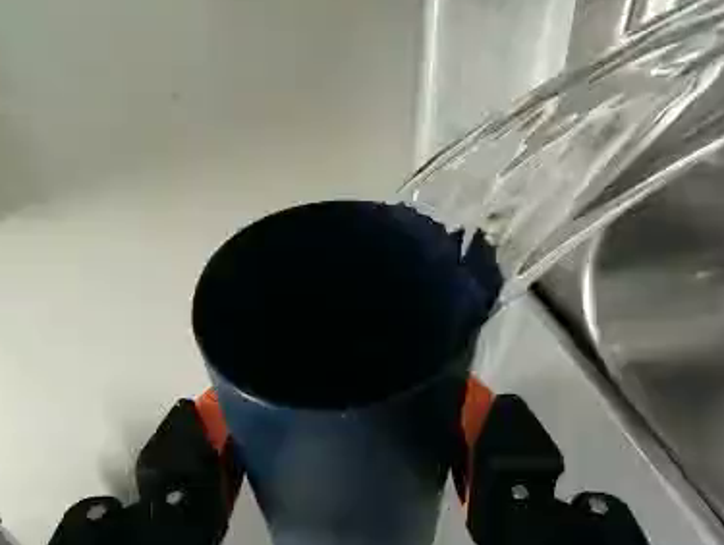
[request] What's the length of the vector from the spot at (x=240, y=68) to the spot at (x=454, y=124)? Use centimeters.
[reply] 18.6cm.
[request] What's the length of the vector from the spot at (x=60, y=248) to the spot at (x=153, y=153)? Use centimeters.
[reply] 13.5cm.
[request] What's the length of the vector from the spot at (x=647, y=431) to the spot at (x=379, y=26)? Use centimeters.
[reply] 35.5cm.
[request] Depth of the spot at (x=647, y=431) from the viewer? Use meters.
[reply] 0.288m.
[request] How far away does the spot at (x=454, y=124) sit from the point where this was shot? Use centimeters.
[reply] 41.3cm.
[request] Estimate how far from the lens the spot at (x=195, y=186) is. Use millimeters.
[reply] 426mm.
